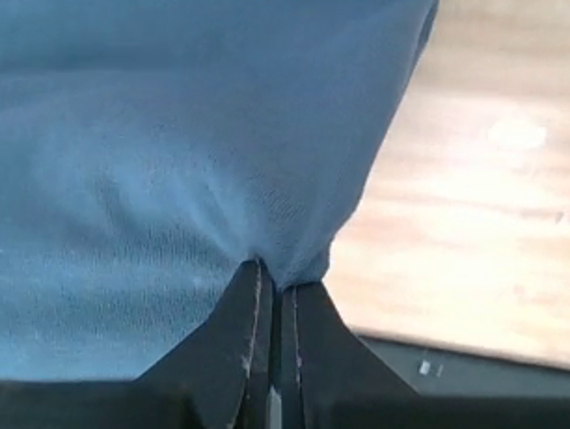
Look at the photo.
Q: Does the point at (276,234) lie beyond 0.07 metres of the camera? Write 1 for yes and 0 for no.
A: 1
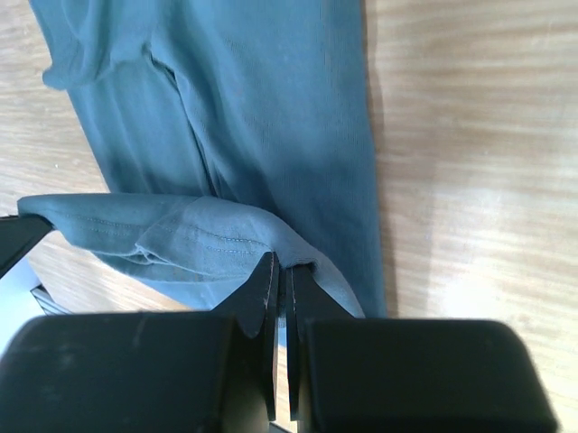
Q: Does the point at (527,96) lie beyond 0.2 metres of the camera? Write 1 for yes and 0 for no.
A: 0
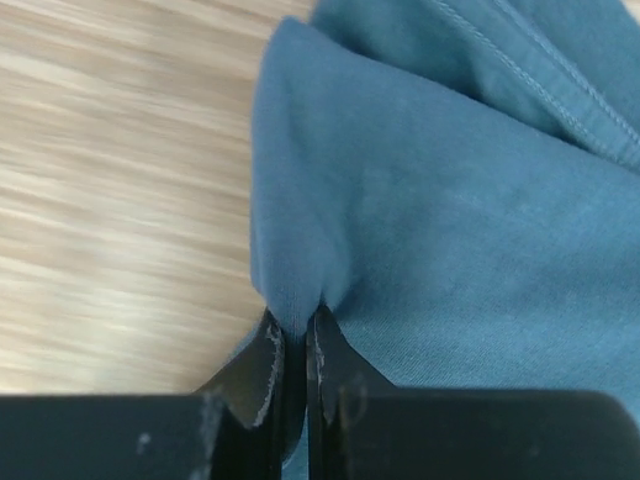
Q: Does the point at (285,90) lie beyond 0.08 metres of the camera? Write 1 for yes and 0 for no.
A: 1
